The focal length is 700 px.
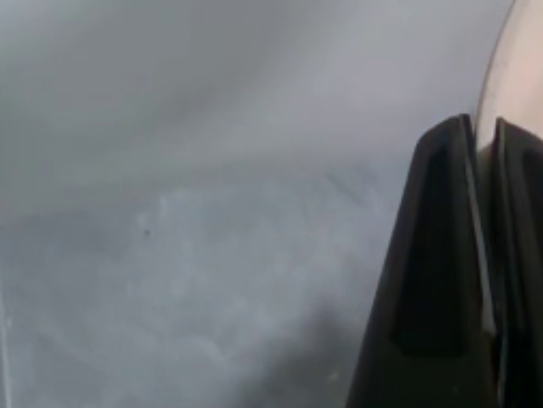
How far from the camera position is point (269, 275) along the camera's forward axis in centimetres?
75.0

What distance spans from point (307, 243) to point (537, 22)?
25.42 inches

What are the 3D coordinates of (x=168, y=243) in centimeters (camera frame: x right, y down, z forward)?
(-10.0, 4.0, 75.2)

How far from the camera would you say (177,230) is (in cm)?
75.5

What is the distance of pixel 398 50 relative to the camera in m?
0.43

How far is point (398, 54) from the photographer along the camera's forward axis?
1.420 ft

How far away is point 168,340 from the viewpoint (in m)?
0.73

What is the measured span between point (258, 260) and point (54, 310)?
0.644ft

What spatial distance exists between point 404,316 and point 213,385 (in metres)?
0.67

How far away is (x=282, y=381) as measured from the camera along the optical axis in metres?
0.73

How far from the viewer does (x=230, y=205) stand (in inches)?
30.05

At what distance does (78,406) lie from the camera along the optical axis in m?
0.72

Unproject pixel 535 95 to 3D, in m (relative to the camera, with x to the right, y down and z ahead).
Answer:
(0.052, -0.022, 0.132)

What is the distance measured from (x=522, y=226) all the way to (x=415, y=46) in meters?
0.36

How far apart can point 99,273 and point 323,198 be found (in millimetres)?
234

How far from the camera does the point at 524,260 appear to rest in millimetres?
81

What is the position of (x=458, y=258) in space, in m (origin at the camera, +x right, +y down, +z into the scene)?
(0.023, 0.007, 0.084)

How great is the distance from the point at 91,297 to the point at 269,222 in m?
0.19
